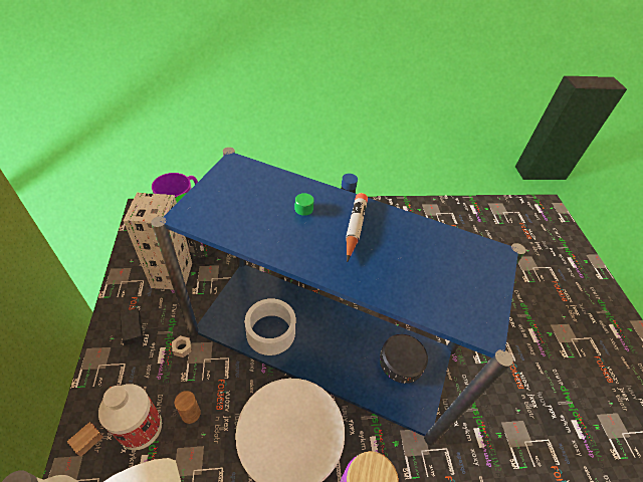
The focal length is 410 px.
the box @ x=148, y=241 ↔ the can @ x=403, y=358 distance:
509 millimetres
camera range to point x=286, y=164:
2236 millimetres
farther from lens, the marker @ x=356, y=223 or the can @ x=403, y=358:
the can
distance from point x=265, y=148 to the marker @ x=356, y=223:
1850 millimetres
